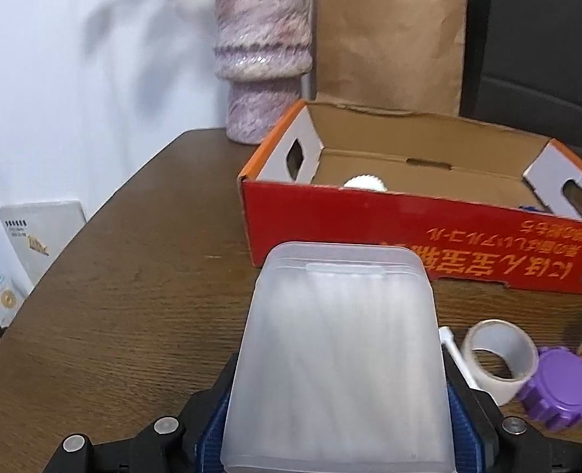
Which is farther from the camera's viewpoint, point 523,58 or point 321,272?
point 523,58

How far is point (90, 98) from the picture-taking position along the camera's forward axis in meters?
0.546

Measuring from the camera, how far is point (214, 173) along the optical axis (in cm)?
38.3

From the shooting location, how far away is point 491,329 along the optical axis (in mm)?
160

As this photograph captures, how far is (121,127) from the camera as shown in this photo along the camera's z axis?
1.892ft

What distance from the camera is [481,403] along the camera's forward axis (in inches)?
2.86

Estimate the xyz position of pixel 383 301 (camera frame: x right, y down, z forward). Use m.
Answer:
(0.029, 0.020, 0.102)

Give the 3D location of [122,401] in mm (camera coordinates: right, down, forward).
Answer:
(-98, 88, 157)

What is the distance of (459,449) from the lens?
0.065m

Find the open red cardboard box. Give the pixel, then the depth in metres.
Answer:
[441, 246], 0.201 metres

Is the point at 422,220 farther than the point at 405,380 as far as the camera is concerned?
Yes

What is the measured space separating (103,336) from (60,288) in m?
0.083

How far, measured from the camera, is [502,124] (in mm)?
366

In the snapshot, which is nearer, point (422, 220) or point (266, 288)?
point (266, 288)

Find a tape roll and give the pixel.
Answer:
(499, 359)

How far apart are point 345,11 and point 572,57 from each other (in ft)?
1.032

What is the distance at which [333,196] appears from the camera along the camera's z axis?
0.639 ft

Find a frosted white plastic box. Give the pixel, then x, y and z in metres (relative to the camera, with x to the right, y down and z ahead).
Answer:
(342,361), at (0.014, 0.034, 0.087)

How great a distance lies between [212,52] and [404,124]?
33.0 cm

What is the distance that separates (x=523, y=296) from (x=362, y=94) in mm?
338

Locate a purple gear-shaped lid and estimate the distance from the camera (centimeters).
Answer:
(560, 389), 12.4 centimeters
